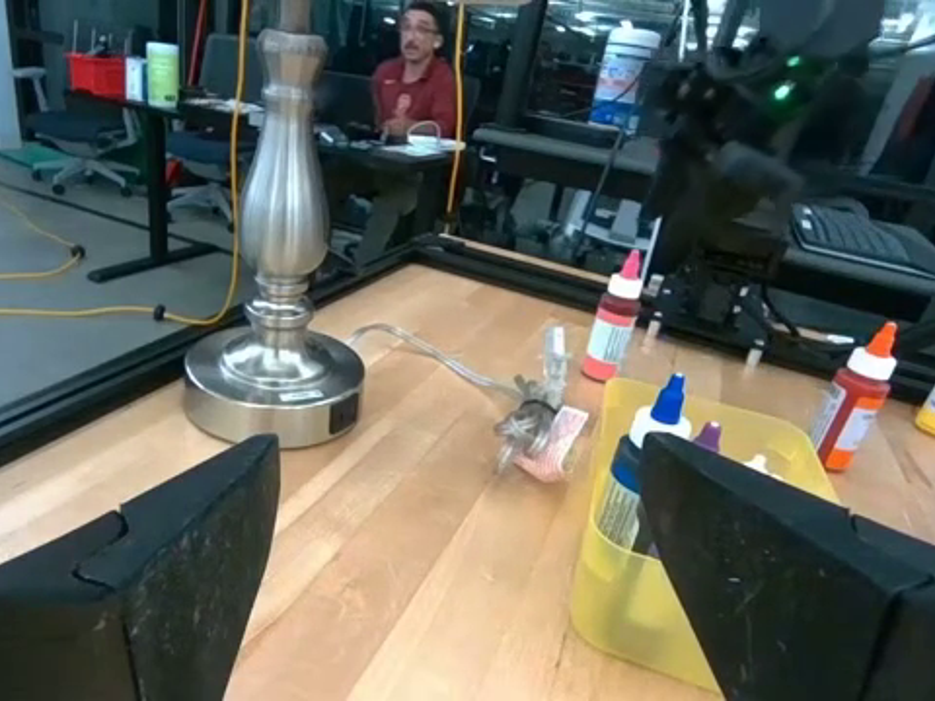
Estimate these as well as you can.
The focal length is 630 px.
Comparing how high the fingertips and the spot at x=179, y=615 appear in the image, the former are higher.
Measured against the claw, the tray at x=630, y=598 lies right.
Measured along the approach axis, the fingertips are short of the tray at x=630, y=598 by 120 mm.
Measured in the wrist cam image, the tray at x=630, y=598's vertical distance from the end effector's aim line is 133 mm down.
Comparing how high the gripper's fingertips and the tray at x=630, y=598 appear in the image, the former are higher.
